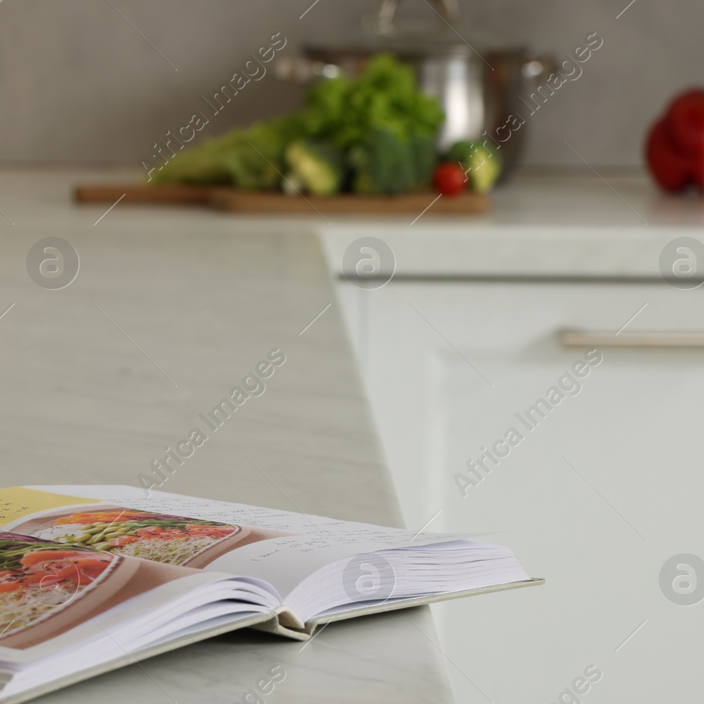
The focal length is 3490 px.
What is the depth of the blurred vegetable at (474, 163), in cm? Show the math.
Edge pixels: (447, 159), (500, 159)
Physical size ~ 5.3 cm
Apparent size = 500 - 447 = 53 px
Distance = focal length * physical size / apparent size = 3490 * 5.3 / 53 = 349.0 cm
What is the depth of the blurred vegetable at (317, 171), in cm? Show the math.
Edge pixels: (285, 176), (343, 176)
Physical size ~ 5.8 cm
Apparent size = 343 - 285 = 58 px
Distance = focal length * physical size / apparent size = 3490 * 5.8 / 58 = 349.0 cm
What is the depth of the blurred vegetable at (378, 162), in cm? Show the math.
Edge pixels: (349, 161), (414, 162)
Physical size ~ 6.5 cm
Apparent size = sqrt((414 - 349)**2 + (162 - 161)**2) = 65 px
Distance = focal length * physical size / apparent size = 3490 * 6.5 / 65 = 349.0 cm
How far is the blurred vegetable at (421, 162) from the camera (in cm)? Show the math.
Edge pixels: (418, 135), (425, 188)
Physical size ~ 5.3 cm
Apparent size = sqrt((425 - 418)**2 + (188 - 135)**2) = 53 px
Distance = focal length * physical size / apparent size = 3490 * 5.3 / 53 = 349.0 cm
